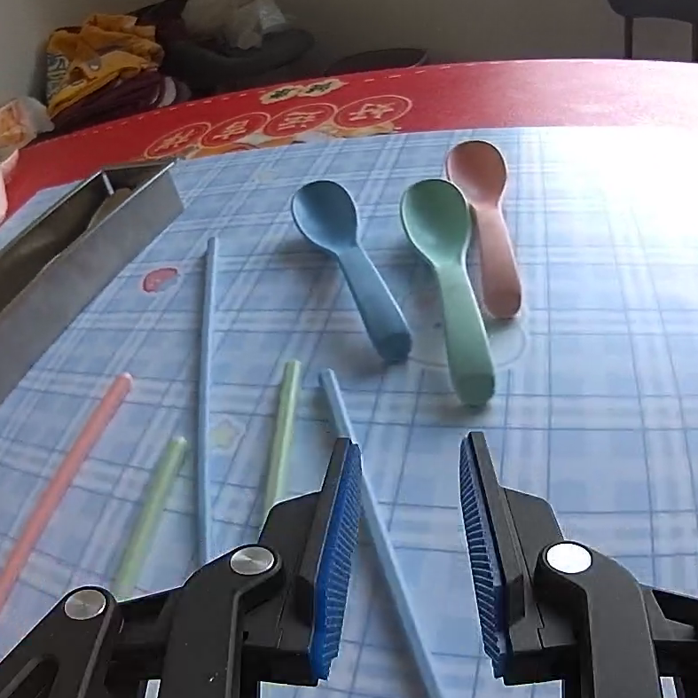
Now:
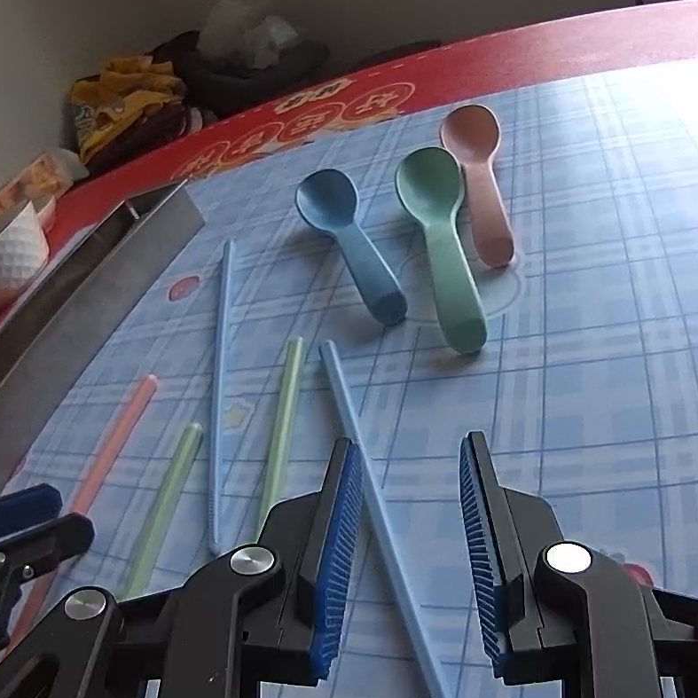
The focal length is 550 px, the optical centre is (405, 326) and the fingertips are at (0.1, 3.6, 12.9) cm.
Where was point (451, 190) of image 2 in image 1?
[459, 229]
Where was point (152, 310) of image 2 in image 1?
[126, 299]
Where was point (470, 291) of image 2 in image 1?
[482, 342]
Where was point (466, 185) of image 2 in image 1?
[476, 228]
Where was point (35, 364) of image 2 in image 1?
out of view
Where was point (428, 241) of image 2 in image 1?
[441, 283]
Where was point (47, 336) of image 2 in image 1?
[14, 310]
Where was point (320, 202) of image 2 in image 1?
[318, 215]
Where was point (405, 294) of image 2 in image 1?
[411, 333]
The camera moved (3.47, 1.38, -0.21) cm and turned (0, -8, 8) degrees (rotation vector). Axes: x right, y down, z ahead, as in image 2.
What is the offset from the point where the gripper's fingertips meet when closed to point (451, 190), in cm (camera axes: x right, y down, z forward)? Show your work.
In image 1: (459, 229)
Lens distortion: small
With the camera's turn undone = (459, 229) rotated by (0, 8, -8) degrees = (523, 215)
Disparity in x = 523 - 451 = 72 px
Pixels from centre = 523 - 405 = 118 px
Depth = (focal length · move right - pixels from centre · move ahead) / disparity = (550 · 3.47 - 118 · (-0.21)) / 72 = (1908.5 - (-24.78)) / 72 = 1933.28 / 72 = 26.9 cm
Right of the camera ≈ 2.3 cm
Down from the camera ≈ -6.8 cm
Offset = (right, down, depth) - fingertips = (2.3, -6.8, 26.9) - (0.1, 3.6, 12.9) = (2.2, -10.4, 14.0) cm
Between the fingers? no
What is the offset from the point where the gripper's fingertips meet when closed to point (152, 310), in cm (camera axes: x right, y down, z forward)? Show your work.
In image 1: (126, 299)
Lens distortion: too large to triangulate
Estimated depth ≈ 32.7 cm
Right of the camera ≈ -16.2 cm
Down from the camera ≈ -1.0 cm
Offset = (right, down, depth) - fingertips = (-16.2, -1.0, 32.7) - (0.1, 3.6, 12.9) = (-16.3, -4.6, 19.8) cm
Between the fingers? no
